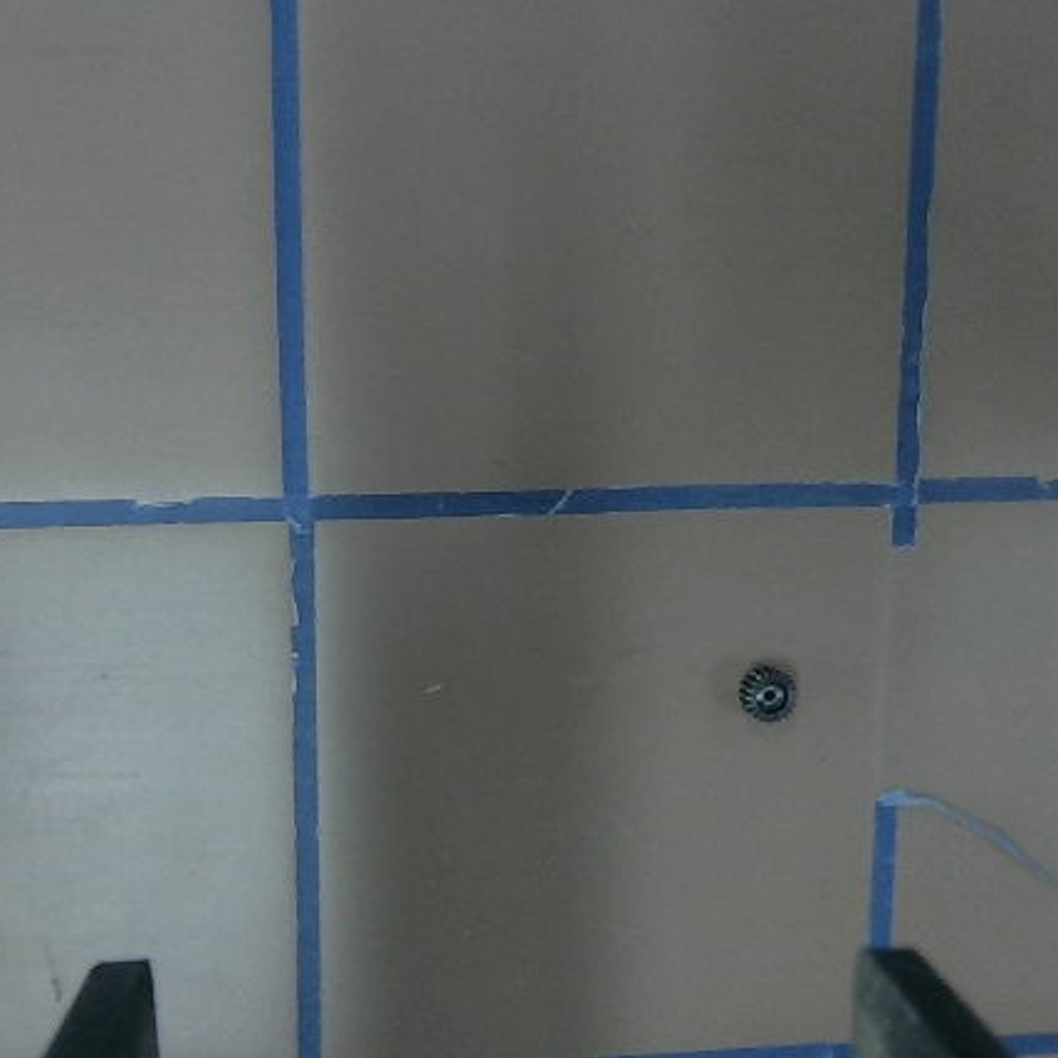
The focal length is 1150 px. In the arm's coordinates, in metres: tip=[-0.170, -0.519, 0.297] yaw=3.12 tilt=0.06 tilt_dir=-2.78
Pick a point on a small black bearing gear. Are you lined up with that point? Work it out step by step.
Small black bearing gear: at (765, 685)
Where the gripper would land: (404, 644)
Error right in the picture ≈ 0.144 m
Error up in the picture ≈ -0.020 m
Picture right, in the arm's axes = (cos(yaw), sin(yaw)) = (cos(3.12), sin(3.12)) = (-1.000, 0.022)
Picture up, in the arm's axes = (-sin(yaw), cos(yaw)) = (-0.022, -1.000)
Move = error right × picture right + error up × picture up = 0.144 × (-1.000, 0.022) + (-0.020) × (-0.022, -1.000) = (-0.144, 0.023) m
Target = tip + move = (-0.170, -0.519) + (-0.144, 0.023) = (-0.314, -0.496) m
Length of the move = √((-0.144)² + 0.023²) = 0.146 m
Lined up (within 0.02 m)? 0.146 ≥ 0.02, so no
